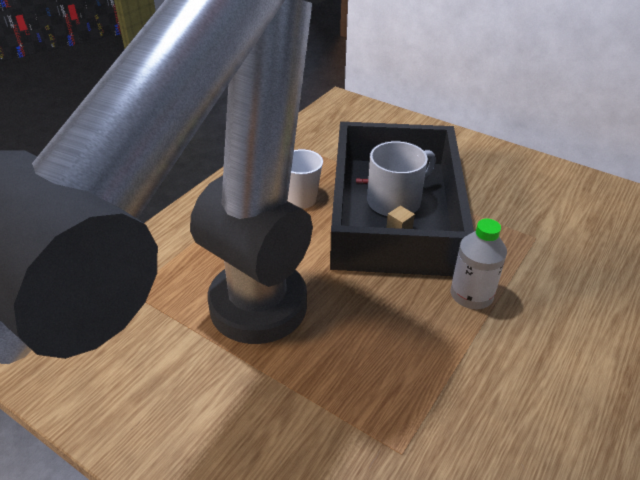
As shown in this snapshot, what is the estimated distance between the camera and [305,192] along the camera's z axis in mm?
968

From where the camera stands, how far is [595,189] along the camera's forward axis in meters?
1.044

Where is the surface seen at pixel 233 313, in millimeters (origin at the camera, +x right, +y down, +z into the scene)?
(-112, 95, 774)

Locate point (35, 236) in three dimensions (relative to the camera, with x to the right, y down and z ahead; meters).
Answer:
(-0.162, -0.002, 0.341)

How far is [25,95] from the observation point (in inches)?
107.14

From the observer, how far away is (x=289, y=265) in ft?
2.406

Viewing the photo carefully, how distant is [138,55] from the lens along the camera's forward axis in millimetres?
436

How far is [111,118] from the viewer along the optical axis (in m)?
0.407

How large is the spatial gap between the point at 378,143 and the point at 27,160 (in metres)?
0.741

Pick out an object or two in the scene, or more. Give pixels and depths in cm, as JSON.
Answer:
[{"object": "mug", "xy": [397, 184], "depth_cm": 92.5}, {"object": "cup", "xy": [306, 181], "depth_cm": 95.0}]

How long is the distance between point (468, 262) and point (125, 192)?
50.4cm

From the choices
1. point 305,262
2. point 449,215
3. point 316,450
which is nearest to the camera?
point 316,450

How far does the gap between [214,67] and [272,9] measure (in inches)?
3.72

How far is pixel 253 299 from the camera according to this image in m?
0.762

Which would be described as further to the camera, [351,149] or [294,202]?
[351,149]

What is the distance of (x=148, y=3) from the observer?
8.642ft

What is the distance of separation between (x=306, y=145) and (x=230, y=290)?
0.451 metres

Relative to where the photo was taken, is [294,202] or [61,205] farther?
[294,202]
